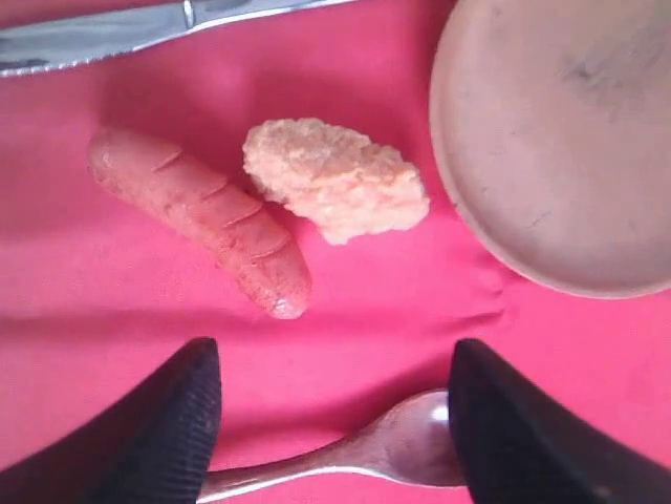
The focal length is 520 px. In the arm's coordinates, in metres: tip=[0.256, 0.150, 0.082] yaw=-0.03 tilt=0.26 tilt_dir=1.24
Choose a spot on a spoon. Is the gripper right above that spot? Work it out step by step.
Spoon: pixel (388, 453)
Going straight down, the gripper lands at: (315, 290)
Offset right in the image ≈ 0.030 m
Offset up in the image ≈ -0.065 m
Image right, in the arm's axes = (cos(yaw), sin(yaw)) = (cos(-0.03), sin(-0.03)) = (1.000, -0.030)
Image up, in the arm's axes = (-sin(yaw), cos(yaw)) = (0.030, 1.000)
Move = offset right × image right + offset up × image up = 0.030 × (1.000, -0.030) + (-0.065) × (0.030, 1.000) = (0.028, -0.066) m
Goal = tip + move = (0.256, 0.150) + (0.028, -0.066) = (0.284, 0.084) m
Distance to move = √(0.028² + (-0.066)²) = 0.072 m
Lined up (within 0.02 m)? 0.072 ≥ 0.02, so no
